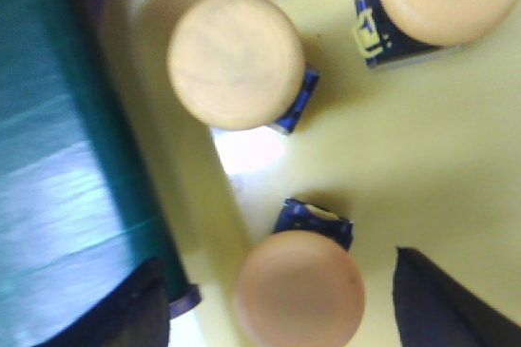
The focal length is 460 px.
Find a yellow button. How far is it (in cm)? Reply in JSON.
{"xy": [236, 56], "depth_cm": 13.5}
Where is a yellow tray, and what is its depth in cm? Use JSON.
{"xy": [452, 158], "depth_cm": 20.4}
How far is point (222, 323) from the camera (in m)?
0.194
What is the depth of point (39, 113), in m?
0.146
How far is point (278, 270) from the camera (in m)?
0.136
